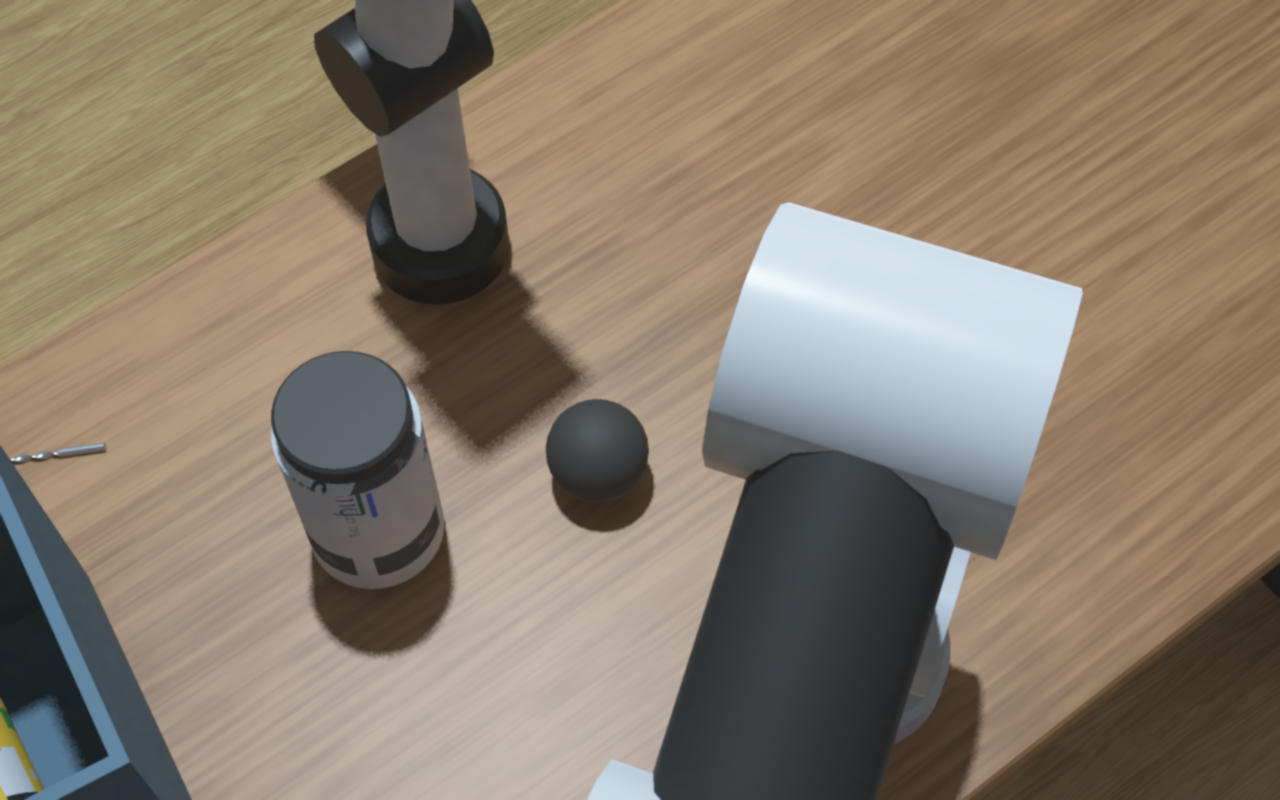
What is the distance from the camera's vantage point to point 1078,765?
172.0 centimetres

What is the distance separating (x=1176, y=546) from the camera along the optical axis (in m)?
1.04

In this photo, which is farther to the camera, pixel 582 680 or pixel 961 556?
pixel 582 680

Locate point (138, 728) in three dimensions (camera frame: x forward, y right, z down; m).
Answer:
(0.877, -0.231, 0.152)

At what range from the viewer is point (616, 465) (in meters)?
1.02

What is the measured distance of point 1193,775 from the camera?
171.5 centimetres

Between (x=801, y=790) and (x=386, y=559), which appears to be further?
(x=386, y=559)

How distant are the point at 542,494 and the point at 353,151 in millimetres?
1071

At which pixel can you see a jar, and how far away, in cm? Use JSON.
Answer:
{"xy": [358, 468], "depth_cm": 91.2}

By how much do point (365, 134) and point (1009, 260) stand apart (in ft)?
3.56

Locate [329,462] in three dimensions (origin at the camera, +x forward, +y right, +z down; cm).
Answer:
(91.2, -14.9, 3.0)

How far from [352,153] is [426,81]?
3.676 feet

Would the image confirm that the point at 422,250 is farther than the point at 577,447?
Yes

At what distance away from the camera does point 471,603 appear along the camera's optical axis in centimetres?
103.0

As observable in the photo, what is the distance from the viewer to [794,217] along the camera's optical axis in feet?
1.64

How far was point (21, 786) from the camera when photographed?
0.88 meters

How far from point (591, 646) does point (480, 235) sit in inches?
9.89

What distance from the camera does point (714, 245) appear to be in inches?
44.82
